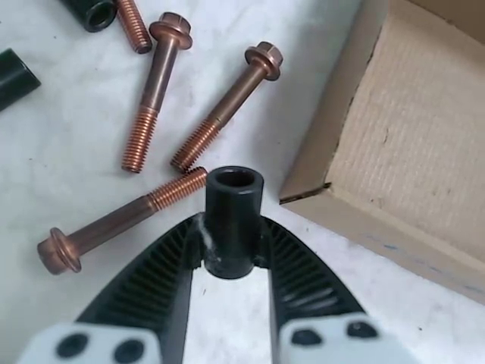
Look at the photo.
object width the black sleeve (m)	0.022
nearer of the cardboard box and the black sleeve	black sleeve
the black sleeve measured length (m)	0.043
